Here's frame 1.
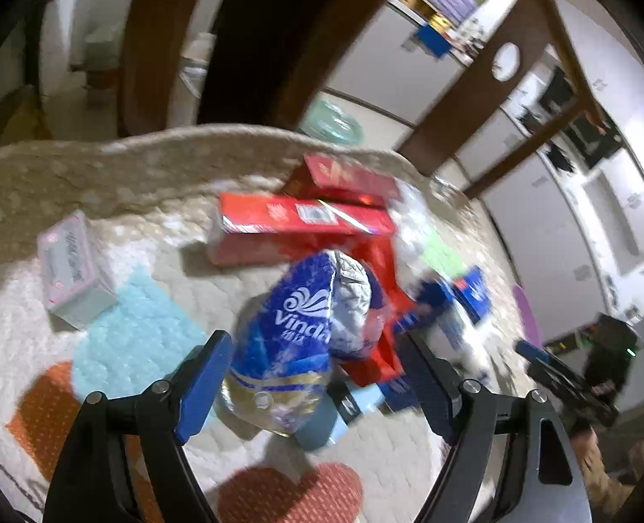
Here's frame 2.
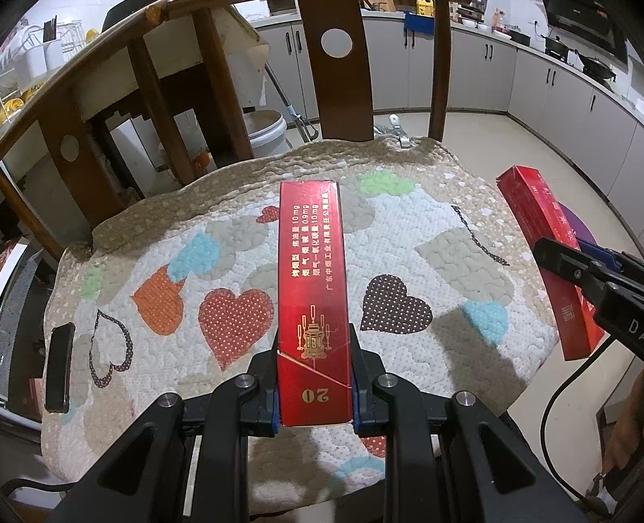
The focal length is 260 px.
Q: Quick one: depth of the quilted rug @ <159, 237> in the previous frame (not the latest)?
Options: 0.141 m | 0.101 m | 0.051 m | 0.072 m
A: 0.141 m
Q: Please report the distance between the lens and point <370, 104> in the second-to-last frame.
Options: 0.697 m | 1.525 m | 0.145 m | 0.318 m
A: 1.525 m
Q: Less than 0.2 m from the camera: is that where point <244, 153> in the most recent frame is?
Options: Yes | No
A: No
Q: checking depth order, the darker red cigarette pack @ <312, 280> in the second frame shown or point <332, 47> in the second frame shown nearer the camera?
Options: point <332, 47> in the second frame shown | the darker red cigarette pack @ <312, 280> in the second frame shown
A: the darker red cigarette pack @ <312, 280> in the second frame shown
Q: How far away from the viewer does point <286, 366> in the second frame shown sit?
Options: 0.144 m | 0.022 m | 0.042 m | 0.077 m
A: 0.077 m
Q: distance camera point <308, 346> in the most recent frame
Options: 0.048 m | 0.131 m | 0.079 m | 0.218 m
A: 0.079 m
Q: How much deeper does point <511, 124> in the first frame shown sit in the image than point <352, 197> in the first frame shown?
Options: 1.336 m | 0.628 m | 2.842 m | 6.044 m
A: 1.336 m
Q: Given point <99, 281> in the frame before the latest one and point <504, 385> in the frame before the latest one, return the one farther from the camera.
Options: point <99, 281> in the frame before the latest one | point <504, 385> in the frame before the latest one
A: point <504, 385> in the frame before the latest one
